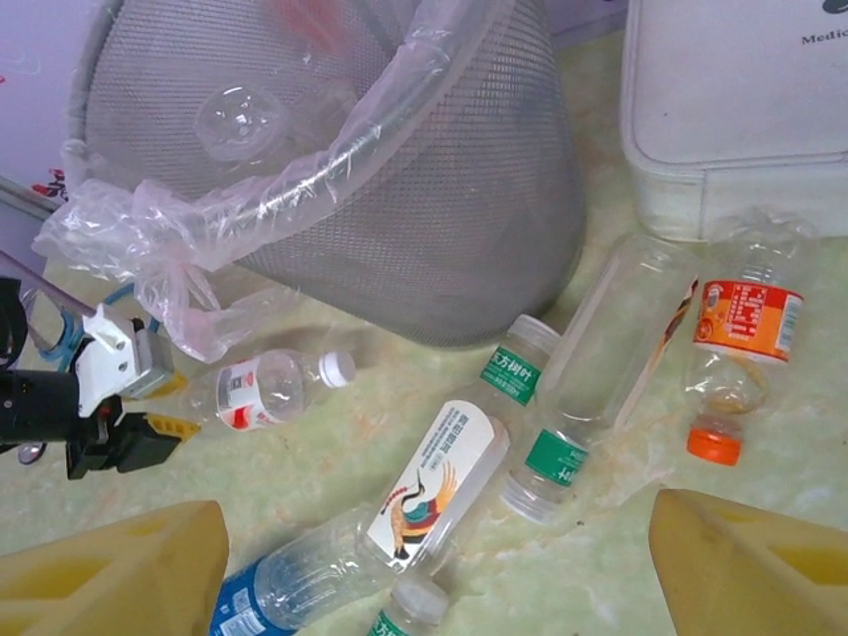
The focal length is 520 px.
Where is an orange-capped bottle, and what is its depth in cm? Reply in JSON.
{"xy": [741, 333], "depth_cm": 30.7}
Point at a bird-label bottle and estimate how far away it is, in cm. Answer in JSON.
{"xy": [432, 490], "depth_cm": 35.3}
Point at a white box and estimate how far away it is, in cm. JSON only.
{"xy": [736, 119], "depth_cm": 31.6}
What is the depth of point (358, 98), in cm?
43.1
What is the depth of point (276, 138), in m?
0.267
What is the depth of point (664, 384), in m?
0.370
